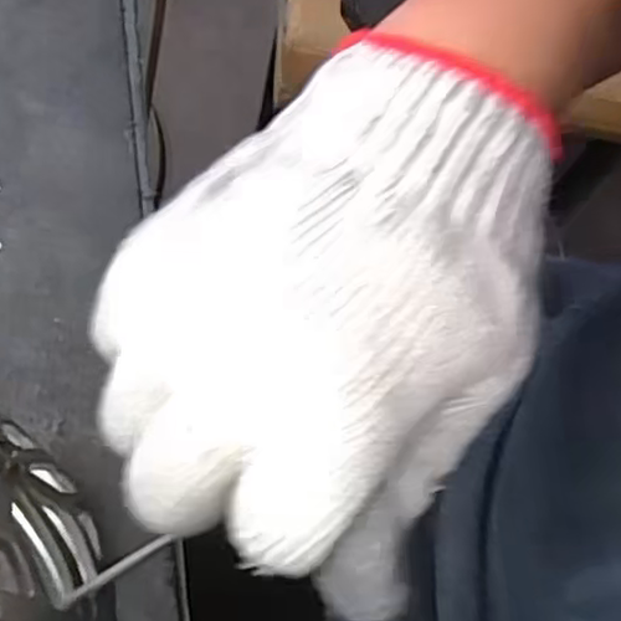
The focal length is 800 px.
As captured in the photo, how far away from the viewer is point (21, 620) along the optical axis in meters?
0.217

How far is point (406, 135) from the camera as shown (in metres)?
0.210

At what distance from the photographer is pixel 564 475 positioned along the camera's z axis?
0.292 meters

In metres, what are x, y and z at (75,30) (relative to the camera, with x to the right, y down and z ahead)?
(-0.128, -0.153, 0.409)

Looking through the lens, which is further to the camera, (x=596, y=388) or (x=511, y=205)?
(x=596, y=388)

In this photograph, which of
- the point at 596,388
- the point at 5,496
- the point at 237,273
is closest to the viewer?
the point at 237,273

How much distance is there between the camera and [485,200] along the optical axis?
0.211 metres

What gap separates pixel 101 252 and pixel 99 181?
3.9 centimetres

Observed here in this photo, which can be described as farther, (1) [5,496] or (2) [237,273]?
(1) [5,496]

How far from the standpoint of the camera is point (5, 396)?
0.331m

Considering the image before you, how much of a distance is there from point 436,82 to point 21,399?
217 mm

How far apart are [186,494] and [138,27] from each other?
12.06 inches

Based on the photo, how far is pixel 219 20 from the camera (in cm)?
133.2

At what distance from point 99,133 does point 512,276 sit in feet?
0.813

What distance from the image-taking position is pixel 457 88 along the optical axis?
21.5 cm

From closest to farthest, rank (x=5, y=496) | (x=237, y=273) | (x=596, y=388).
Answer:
1. (x=237, y=273)
2. (x=5, y=496)
3. (x=596, y=388)

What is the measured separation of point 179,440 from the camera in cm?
20.1

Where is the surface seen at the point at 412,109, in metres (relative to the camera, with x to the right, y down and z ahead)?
(0.027, -0.054, 0.213)

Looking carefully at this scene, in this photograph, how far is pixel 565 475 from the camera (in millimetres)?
292

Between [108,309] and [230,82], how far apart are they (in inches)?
41.61

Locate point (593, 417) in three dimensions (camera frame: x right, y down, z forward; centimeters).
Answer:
(9.3, 3.3, 29.7)

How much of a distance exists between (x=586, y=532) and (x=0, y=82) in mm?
325
